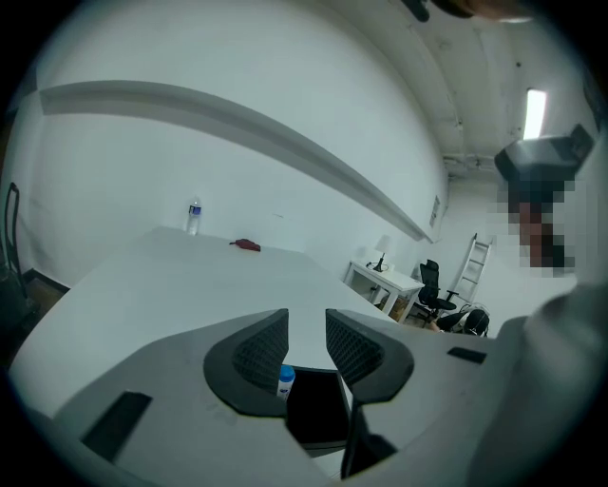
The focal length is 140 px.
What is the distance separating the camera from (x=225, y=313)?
29.4 centimetres

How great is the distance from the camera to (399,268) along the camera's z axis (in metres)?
1.934

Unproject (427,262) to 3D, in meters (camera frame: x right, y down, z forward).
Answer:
(2.051, 0.336, 1.959)

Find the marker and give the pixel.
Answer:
[286, 381]

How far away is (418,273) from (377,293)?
1469 millimetres

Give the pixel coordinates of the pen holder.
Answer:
(318,410)

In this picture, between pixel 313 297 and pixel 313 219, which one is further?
pixel 313 219

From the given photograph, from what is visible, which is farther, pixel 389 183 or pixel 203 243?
pixel 389 183

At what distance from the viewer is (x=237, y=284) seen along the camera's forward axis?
420mm

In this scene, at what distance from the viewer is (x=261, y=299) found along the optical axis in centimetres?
40.0

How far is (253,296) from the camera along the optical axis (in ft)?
1.305

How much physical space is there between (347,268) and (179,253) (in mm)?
1283

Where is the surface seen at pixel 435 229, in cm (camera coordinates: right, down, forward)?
(241.4, -22.8, 211.6)

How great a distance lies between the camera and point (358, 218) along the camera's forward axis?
121.6cm

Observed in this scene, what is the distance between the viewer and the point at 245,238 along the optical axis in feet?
2.732

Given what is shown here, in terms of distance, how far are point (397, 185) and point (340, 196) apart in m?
0.630

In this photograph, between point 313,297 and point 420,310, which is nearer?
point 313,297

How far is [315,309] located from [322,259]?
2.413 feet

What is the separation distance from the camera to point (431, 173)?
1527 millimetres
